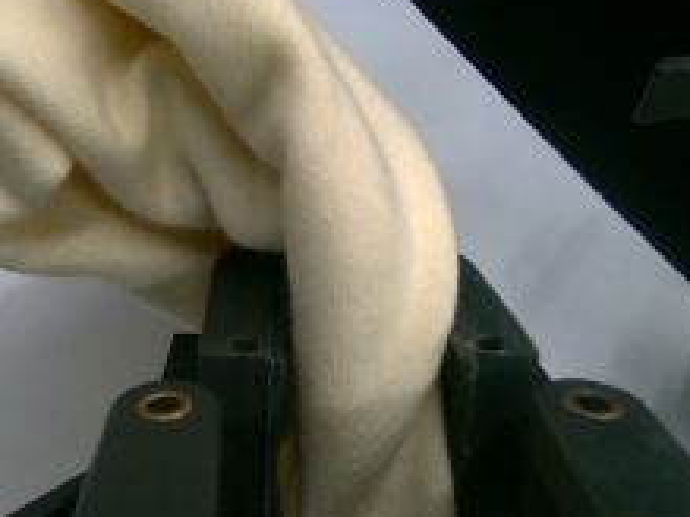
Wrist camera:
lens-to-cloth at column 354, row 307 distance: 3 inches.
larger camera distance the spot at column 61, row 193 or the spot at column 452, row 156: The spot at column 452, row 156.
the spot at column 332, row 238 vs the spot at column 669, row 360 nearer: The spot at column 332, row 238.
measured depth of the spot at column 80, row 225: 4 inches.
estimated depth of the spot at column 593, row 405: 3 inches.
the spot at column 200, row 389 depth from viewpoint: 3 inches.
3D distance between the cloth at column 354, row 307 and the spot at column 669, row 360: 15 inches.
